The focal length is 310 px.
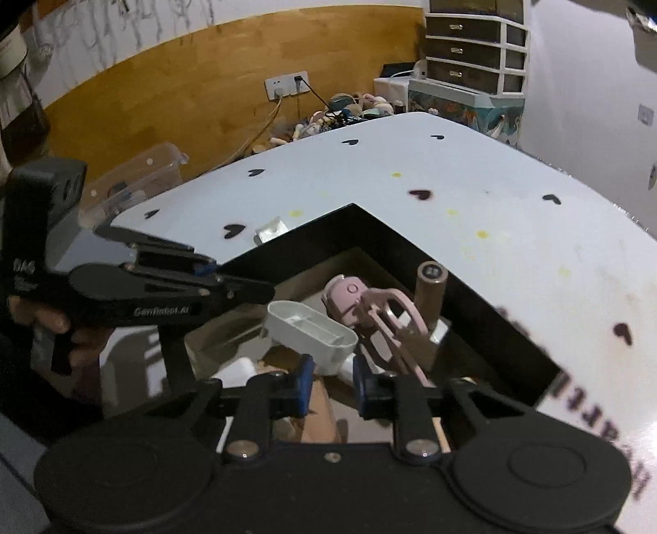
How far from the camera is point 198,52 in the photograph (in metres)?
0.739

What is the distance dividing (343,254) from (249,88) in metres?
0.995

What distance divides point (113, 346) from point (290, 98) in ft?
3.566

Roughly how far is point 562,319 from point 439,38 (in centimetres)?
107.0

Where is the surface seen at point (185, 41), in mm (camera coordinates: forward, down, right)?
(689, -819, -506)

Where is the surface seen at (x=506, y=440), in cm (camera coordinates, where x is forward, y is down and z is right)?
(5.2, 3.4, 3.7)

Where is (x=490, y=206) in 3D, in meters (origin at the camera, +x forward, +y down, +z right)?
(0.340, -0.098, 0.194)

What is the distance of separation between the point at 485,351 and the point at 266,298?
166 mm

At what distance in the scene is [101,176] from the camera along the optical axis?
32.53 inches

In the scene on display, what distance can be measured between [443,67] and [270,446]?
47.36 inches

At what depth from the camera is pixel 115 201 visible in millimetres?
634

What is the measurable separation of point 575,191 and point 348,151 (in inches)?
15.20

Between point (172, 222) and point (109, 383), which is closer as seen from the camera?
point (109, 383)

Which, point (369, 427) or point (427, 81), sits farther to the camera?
point (427, 81)

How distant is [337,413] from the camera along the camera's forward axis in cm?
19.3

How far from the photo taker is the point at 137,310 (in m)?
0.137

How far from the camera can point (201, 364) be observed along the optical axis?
0.741 feet

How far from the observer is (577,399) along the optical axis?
167 millimetres

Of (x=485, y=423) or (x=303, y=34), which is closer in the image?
(x=485, y=423)

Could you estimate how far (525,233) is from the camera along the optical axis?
298mm

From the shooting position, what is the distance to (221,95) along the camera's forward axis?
34.79 inches

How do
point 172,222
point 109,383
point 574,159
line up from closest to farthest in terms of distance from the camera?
point 109,383 → point 172,222 → point 574,159

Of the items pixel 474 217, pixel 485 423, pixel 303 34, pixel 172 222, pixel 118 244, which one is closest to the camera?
pixel 485 423
